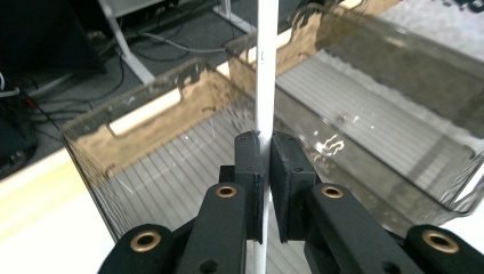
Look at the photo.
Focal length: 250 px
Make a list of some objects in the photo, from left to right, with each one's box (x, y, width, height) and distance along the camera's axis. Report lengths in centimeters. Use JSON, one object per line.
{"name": "black monitor", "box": [0, 0, 104, 73], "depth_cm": 110.9}
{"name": "black cable", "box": [30, 115, 49, 9], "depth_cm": 125.5}
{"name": "transparent gray plastic tray", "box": [63, 59, 246, 214], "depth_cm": 28.9}
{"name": "transparent gray plastic tray", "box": [227, 5, 257, 230], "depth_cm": 31.2}

